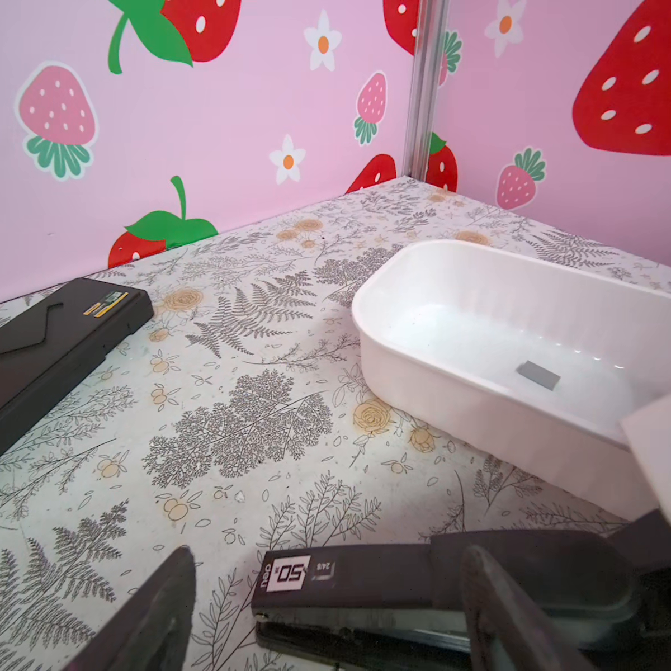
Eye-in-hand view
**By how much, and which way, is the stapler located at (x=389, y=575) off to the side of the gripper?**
Approximately 25 mm to the right.

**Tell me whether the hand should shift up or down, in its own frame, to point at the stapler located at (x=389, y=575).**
Go down.

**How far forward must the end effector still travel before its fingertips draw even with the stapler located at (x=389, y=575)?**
38 mm along the approach axis.

